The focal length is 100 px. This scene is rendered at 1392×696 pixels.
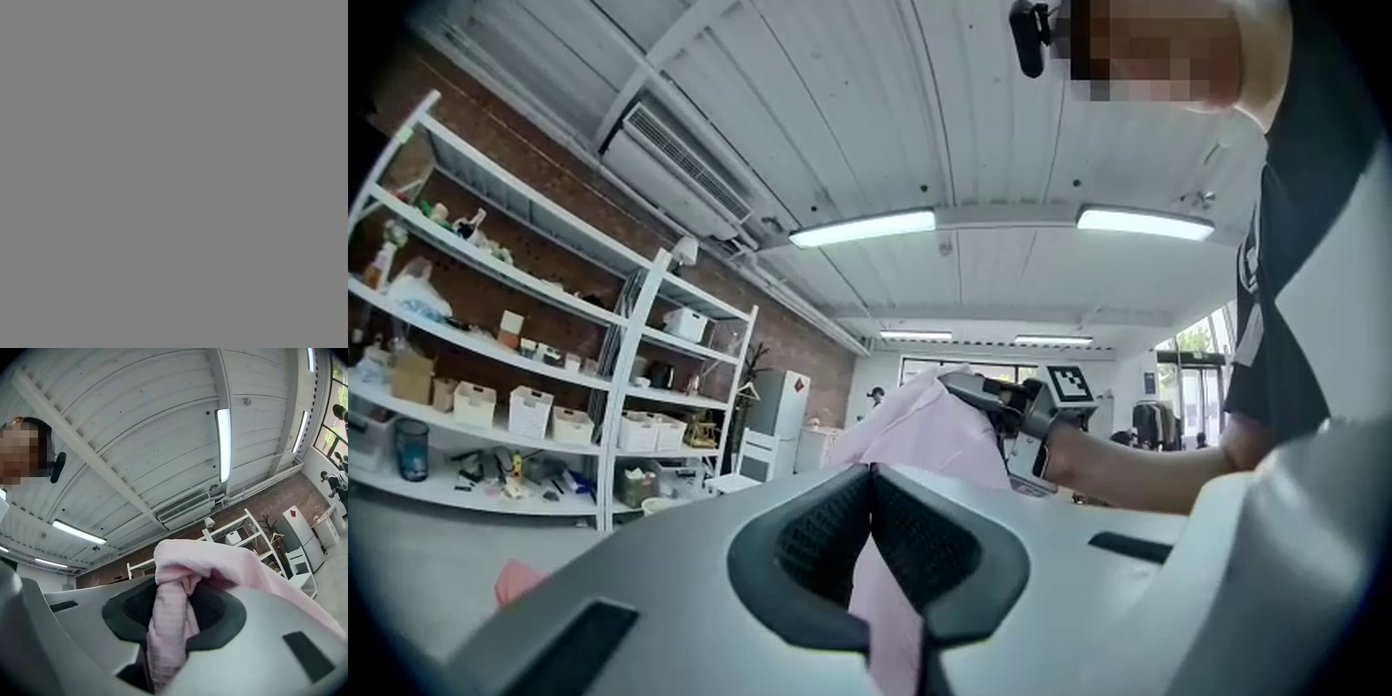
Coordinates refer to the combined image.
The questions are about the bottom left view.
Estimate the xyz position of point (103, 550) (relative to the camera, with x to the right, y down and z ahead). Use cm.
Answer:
(-282.4, 110.7, 353.9)

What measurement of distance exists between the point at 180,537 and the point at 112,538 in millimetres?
2303

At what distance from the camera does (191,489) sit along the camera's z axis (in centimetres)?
245.6

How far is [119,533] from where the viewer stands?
3.098 m

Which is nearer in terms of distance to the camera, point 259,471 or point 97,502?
point 97,502

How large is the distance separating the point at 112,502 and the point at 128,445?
1.248 metres

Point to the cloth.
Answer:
(169, 627)

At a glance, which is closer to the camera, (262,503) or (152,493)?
(152,493)

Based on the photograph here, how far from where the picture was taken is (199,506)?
274.1cm

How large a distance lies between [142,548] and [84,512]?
7.442 feet

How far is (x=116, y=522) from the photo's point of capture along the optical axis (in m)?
2.643

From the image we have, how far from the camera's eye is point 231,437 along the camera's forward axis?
1.266 meters

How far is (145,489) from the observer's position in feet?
6.961

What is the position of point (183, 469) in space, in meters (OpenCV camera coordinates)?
(0.206, -1.109, 2.032)

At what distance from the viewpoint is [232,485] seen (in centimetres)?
295.0

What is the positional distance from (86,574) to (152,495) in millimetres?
5796

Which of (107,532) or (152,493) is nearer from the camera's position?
(152,493)

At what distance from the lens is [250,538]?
185.1 centimetres
